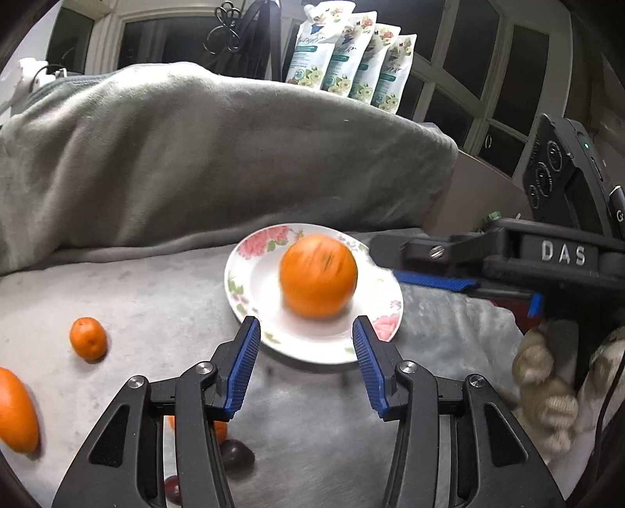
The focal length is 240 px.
Find a dark plum and give the pixel.

(236, 453)

Okay, how far behind the surface at (213, 175) does the surface at (225, 213) sit?

~1.8 inches

Give a pixel on a grey blanket-covered seat, and its distance along the optical axis in inches.

(156, 297), 7.9 inches

Locate a large orange and estimate the distance from the camera (inches).

(318, 276), 7.6 inches

the depth at the surface at (140, 347)?

~6.2 inches

Point to a white floral plate, then give the depth in inches.

(250, 281), 8.8 inches

